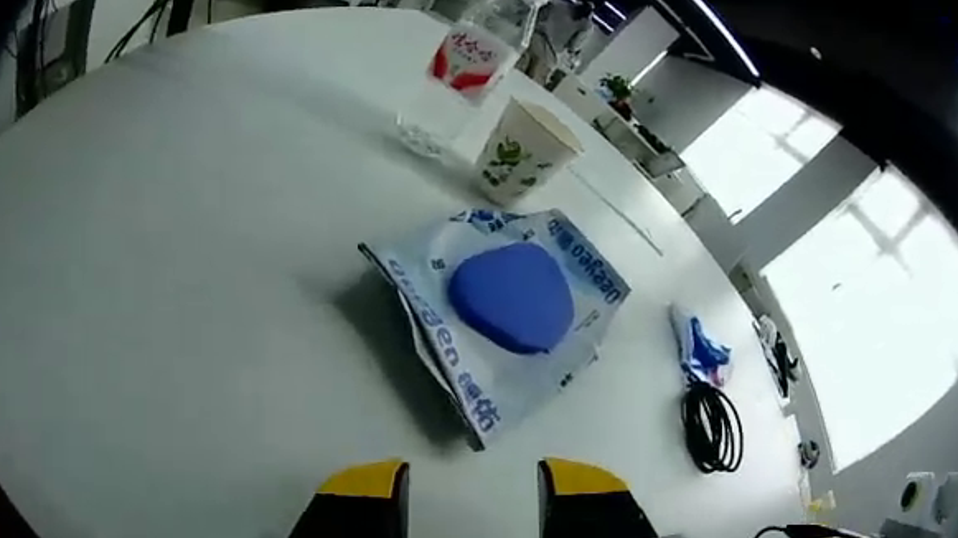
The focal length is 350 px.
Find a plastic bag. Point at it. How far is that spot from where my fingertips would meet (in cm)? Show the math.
Where the fingertips would meet: at (467, 444), depth: about 12.4 cm
Plastic bag: at (446, 347), depth: about 15.0 cm
Ahead = object depth - fingertip depth = 15.0 - 12.4 = 2.6 cm
Right of the fingertips: about -1.0 cm
Down from the fingertips: about -3.5 cm
Straight-line distance = sqrt(ahead^2 + right^2 + down^2) = sqrt(2.6^2 + (-1.0)^2 + (-3.5)^2) = 4.5 cm
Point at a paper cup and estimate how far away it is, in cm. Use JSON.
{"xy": [518, 147], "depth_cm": 24.0}
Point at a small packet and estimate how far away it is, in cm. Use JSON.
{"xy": [696, 347], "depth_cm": 37.2}
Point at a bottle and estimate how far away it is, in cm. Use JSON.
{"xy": [479, 55], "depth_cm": 19.2}
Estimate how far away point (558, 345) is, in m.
0.22
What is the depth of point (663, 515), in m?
0.20
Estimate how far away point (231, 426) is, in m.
0.10
